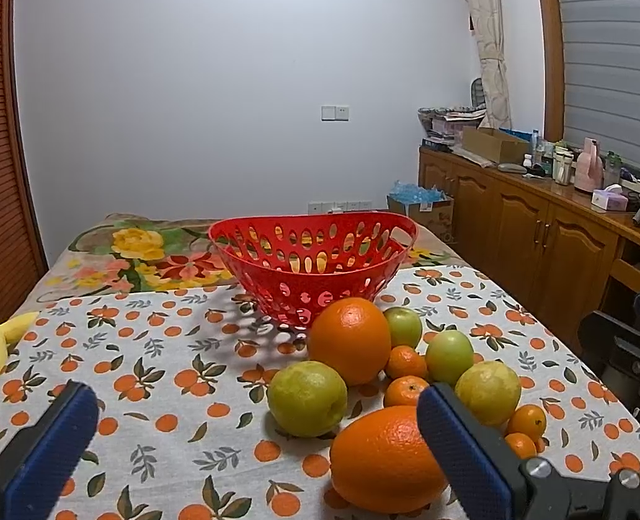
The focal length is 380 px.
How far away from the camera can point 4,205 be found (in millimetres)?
911

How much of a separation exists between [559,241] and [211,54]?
2004mm

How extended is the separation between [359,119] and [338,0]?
78.0 cm

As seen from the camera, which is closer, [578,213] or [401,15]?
[578,213]

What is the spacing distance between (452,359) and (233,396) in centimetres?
20.8

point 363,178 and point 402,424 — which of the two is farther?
point 363,178

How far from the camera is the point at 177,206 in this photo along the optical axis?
2217 mm

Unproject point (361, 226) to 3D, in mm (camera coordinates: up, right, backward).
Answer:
(48, 60, -548)

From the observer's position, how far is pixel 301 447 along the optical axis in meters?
0.281

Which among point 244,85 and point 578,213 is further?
point 244,85

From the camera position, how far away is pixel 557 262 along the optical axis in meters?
1.363

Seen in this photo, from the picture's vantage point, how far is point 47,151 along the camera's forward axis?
5.996ft

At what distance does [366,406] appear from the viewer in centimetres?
33.0

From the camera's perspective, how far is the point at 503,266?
5.617ft

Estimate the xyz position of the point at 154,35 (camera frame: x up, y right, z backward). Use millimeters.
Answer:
(1309, -887, -1753)

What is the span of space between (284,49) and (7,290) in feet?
6.237

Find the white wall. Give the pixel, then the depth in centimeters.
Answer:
(201, 81), 194.9 centimeters

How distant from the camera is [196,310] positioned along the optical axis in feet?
1.554
